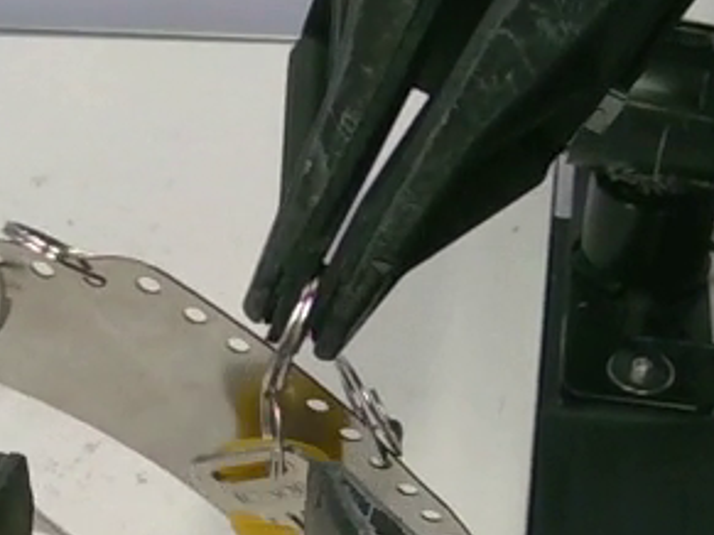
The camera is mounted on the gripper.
am i right that the surface at (636, 344) is further from camera than the surface at (11, 492)
Yes.

I'd like to know the distance between the surface at (423, 28) and the surface at (695, 271).
0.415 m.

I'd like the distance from the camera to the surface at (501, 254).
0.616 m.

Relative to the camera, is the surface at (695, 271) farther off than the surface at (423, 28)?
Yes.

Please give distance of the surface at (501, 254) from the surface at (244, 420).
0.443 m.

